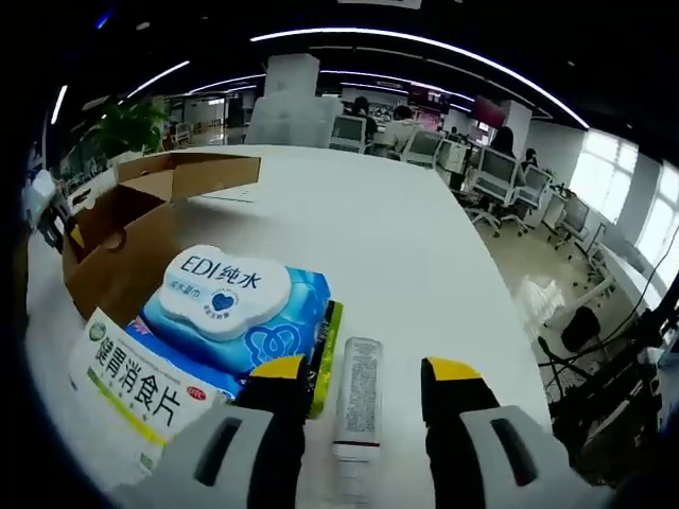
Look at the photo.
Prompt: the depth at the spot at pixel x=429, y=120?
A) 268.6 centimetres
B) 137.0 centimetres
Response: A)

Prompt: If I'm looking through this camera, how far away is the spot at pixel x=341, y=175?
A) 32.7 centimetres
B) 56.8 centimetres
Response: B)

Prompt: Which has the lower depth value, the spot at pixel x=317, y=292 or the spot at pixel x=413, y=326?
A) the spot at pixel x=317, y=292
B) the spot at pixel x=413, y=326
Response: A)

